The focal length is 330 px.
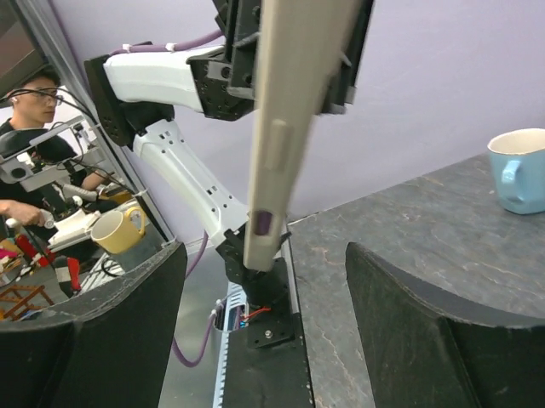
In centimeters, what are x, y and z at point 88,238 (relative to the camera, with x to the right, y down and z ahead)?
(-58.2, 10.7, 105.4)

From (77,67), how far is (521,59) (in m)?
0.92

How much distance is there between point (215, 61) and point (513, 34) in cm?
71.4

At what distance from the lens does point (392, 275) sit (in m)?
0.10

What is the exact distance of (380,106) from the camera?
2.412ft

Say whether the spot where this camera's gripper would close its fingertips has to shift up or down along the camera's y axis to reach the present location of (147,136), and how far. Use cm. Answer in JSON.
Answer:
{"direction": "up", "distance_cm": 11.4}

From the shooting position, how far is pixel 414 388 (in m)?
0.08

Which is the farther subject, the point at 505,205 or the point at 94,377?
the point at 505,205

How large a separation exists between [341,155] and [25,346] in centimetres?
76.9

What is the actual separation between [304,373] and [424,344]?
37.9 cm

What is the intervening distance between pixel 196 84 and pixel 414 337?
0.31 metres

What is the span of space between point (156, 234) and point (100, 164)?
0.672 feet

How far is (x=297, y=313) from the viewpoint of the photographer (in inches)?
20.06

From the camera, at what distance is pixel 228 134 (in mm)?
756

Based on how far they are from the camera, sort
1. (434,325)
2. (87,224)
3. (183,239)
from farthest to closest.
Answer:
(87,224) > (183,239) > (434,325)

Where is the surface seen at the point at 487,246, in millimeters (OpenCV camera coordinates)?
(312, 61, 476)

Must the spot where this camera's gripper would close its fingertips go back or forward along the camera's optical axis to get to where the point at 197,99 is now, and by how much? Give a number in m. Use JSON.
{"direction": "forward", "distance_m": 0.185}

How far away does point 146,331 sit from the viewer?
10.0 centimetres

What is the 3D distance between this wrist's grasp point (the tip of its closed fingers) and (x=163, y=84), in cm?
28.8

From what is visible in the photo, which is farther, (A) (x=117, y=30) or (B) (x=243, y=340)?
(A) (x=117, y=30)

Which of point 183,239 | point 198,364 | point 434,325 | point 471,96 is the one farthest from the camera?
point 183,239

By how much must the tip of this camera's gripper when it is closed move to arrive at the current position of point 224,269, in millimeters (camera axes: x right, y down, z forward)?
(-95, 114, 549)

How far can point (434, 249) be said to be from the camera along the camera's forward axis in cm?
51.4

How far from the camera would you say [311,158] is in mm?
783

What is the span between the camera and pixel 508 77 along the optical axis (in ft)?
2.34

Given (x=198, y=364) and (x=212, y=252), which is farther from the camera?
(x=212, y=252)

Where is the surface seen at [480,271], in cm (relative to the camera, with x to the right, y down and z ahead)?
(28.2, 9.0, 44.4)
